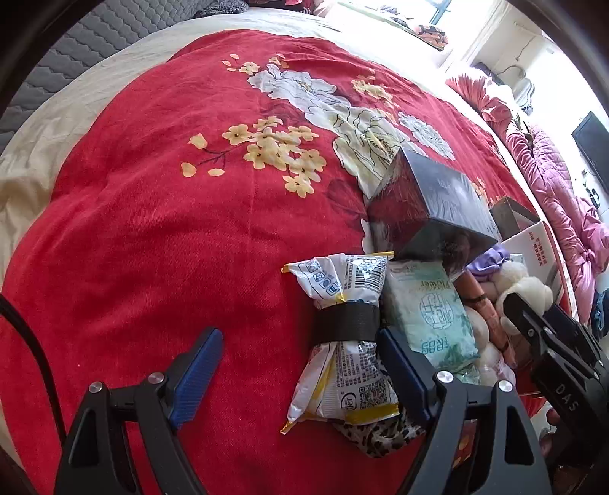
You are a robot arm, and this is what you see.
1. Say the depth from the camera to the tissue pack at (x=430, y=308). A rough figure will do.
Approx. 0.12 metres
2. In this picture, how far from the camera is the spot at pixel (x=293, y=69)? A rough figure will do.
Approx. 0.27 metres
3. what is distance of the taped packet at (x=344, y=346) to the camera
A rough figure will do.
Approx. 0.10 metres
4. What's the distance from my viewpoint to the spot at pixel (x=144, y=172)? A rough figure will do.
Approx. 0.13 metres
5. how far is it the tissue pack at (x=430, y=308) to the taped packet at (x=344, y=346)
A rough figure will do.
Approx. 0.06 metres
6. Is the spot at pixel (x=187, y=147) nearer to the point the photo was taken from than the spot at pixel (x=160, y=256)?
No
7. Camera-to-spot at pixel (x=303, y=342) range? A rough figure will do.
Approx. 0.13 metres
